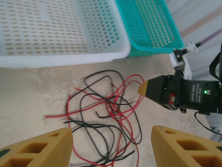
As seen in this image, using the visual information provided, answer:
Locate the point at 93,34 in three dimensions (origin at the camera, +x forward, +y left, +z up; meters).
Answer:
(0.349, 0.043, 0.123)

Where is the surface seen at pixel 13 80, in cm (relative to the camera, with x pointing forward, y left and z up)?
(24.6, 17.7, 0.4)

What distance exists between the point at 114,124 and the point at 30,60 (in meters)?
0.235

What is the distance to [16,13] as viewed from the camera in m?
0.280

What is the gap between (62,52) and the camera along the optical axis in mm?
311

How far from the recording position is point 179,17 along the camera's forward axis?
2.206ft

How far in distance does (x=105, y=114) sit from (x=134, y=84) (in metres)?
0.143

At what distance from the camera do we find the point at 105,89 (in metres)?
0.352

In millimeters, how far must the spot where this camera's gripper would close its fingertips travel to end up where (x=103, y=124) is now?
228

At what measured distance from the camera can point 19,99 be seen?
0.793 feet

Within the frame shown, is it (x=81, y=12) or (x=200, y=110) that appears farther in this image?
(x=81, y=12)

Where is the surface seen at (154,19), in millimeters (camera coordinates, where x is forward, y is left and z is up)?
(505, -168, 236)

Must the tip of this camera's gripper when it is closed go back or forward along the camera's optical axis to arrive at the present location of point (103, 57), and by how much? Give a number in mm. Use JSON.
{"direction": "forward", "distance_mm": 148}

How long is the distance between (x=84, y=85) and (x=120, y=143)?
0.165 m

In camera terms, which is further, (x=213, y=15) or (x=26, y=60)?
(x=213, y=15)

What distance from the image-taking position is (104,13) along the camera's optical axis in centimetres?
32.2

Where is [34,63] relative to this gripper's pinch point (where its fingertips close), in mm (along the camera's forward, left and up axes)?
(83, 100, 59)

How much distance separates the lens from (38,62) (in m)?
0.179

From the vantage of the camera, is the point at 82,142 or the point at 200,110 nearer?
the point at 200,110

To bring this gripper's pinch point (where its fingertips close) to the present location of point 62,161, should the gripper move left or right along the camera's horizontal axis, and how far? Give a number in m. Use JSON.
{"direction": "left", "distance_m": 0.028}

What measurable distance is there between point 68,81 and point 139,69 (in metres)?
0.246

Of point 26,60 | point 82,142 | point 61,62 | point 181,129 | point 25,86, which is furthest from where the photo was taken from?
point 181,129

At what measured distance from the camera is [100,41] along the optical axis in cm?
33.5

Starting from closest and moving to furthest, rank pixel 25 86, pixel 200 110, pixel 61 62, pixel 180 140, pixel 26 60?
pixel 180 140, pixel 26 60, pixel 61 62, pixel 200 110, pixel 25 86

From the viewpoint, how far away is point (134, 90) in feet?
1.338

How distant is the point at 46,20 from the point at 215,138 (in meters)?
0.770

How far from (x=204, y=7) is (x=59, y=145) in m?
0.774
